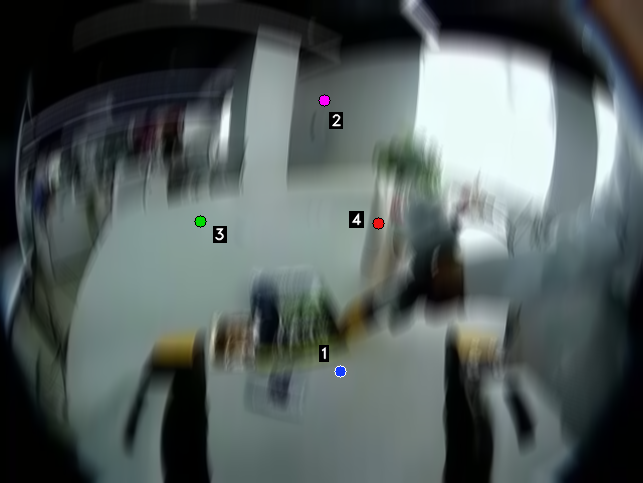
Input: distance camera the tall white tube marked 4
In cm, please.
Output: Approximately 33 cm.
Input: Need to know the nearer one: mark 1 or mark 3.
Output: Mark 1.
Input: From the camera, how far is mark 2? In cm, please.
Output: Approximately 296 cm.
